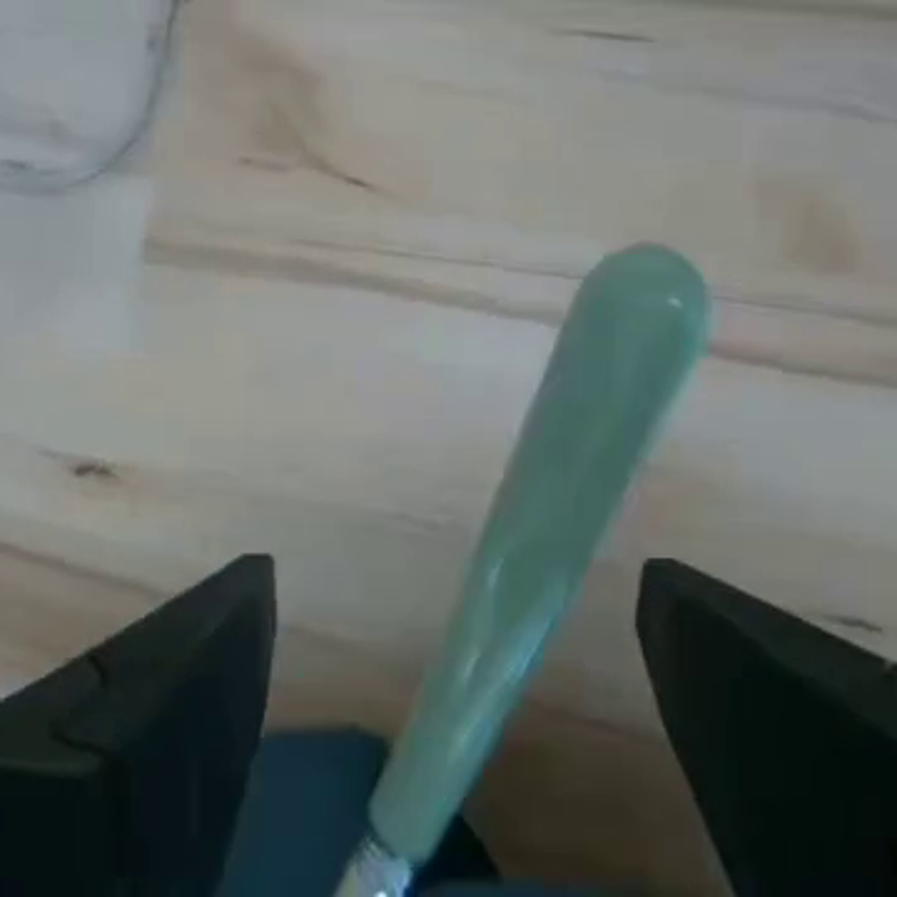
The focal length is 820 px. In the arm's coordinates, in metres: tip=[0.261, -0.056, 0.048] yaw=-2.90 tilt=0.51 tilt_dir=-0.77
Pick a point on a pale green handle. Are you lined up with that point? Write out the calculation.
Pale green handle: at (564, 522)
Spot straight below the gripper: (477, 582)
Gap right in the picture ≈ 0.013 m
Gap up in the picture ≈ 0.009 m
Picture right, in the arm's axes = (cos(yaw), sin(yaw)) = (cos(-2.90), sin(-2.90)) = (-0.971, -0.239)
Picture up, in the arm's axes = (-sin(yaw), cos(yaw)) = (0.239, -0.971)
Move = gap right × picture right + gap up × picture up = 0.013 × (-0.971, -0.239) + 0.009 × (0.239, -0.971) = (-0.010, -0.012) m
Target = tip + move = (0.261, -0.056) + (-0.010, -0.012) = (0.251, -0.068) m
Distance to move = √((-0.010)² + (-0.012)²) = 0.016 m
Lined up (within 0.02 m)? 0.016 < 0.02, so yes
